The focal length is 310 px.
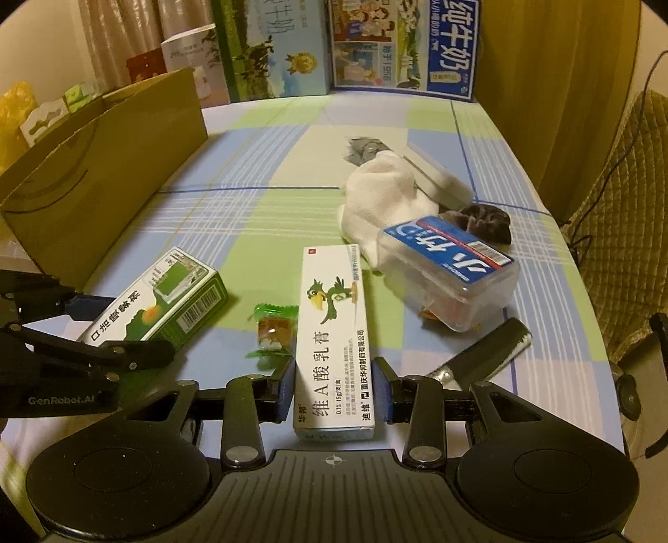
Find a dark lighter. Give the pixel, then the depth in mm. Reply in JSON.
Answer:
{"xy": [484, 355], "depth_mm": 172}

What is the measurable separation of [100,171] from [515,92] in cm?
78.7

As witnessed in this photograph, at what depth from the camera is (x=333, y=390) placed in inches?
5.23

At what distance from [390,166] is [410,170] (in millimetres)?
22

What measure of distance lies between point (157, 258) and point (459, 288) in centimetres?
26.0

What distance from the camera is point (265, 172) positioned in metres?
0.343

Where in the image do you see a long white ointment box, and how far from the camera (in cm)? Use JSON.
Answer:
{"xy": [334, 318], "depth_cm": 15.6}

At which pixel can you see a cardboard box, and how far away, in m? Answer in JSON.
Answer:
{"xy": [105, 176], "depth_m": 0.249}

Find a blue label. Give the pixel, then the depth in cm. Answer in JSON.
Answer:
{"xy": [451, 267], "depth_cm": 16.0}

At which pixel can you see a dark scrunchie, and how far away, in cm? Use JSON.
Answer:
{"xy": [484, 217], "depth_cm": 21.9}

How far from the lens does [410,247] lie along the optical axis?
18.1 cm

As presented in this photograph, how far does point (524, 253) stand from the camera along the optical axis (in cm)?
23.9

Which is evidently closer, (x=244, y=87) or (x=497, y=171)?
(x=497, y=171)

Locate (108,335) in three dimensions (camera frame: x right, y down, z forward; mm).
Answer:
(-152, 31, 169)

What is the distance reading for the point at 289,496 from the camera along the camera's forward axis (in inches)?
1.83

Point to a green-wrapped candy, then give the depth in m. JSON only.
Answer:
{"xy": [274, 330], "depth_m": 0.190}

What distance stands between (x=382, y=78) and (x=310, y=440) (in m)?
0.612

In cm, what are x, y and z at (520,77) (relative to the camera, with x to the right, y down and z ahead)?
(42.0, -47.7, 48.8)

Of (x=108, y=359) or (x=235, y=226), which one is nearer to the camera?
(x=108, y=359)

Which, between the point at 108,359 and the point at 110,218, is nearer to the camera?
the point at 108,359

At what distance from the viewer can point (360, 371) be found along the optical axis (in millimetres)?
137

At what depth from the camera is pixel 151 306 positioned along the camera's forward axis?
0.184 meters

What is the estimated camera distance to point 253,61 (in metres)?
0.469
